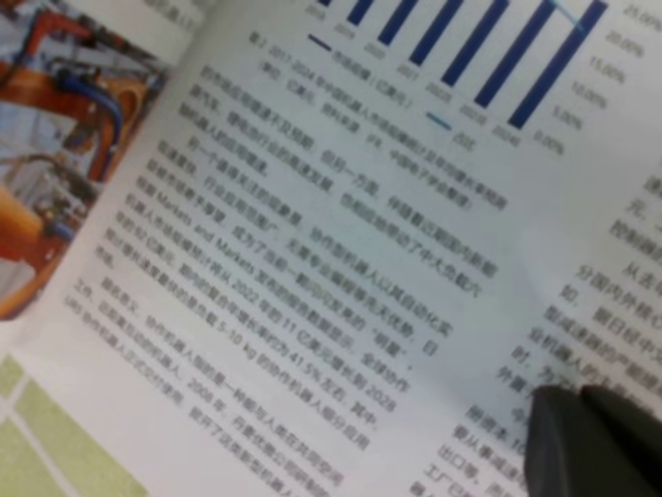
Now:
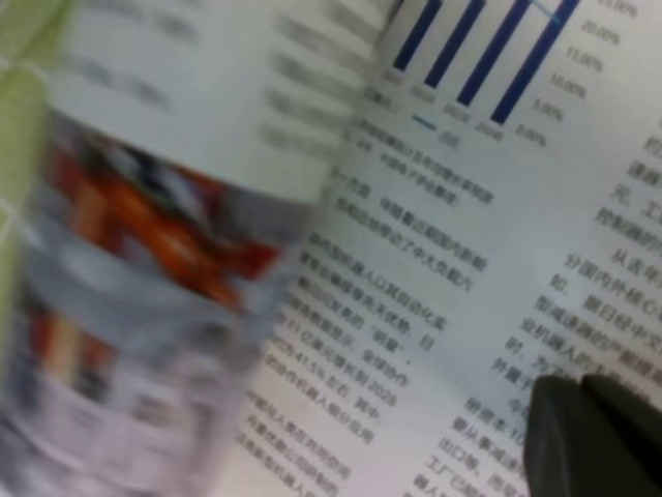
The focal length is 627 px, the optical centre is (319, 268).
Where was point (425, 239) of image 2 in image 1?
[434, 242]
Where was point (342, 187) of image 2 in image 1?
[348, 182]
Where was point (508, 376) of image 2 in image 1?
[513, 385]
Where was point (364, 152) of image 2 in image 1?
[373, 147]
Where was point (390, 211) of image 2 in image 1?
[398, 211]
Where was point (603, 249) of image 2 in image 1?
[615, 261]
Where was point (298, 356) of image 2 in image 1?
[292, 356]
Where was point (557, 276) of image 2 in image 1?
[568, 287]
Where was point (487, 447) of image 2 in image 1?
[488, 456]
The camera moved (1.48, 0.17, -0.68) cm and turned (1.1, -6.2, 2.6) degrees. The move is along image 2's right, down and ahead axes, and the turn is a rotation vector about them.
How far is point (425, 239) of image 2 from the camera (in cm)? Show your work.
Match in image 1: (434, 242)
Lens distortion: small
Corrected for the turn = (434, 242) rotated by (-1.1, 6.2, -2.6) degrees = (505, 247)
Disparity in x = 505 - 425 = 80 px
Pixels from centre = 505 - 319 = 186 px
Depth = (focal length * move right - pixels from centre * move ahead) / disparity = (627 * 1.48 - 186 * (-0.68)) / 80 = (927.96 - (-126.48)) / 80 = 1054.44 / 80 = 13.2 cm
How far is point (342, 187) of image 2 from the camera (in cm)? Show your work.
Match in image 1: (348, 182)
Lens distortion: small
Corrected for the turn = (348, 182) rotated by (-1.1, 6.2, -2.6) degrees = (413, 191)
Disparity in x = 413 - 342 = 71 px
Pixels from centre = 413 - 319 = 94 px
Depth = (focal length * move right - pixels from centre * move ahead) / disparity = (627 * 1.48 - 94 * (-0.68)) / 71 = (927.96 - (-63.92)) / 71 = 991.88 / 71 = 14.0 cm
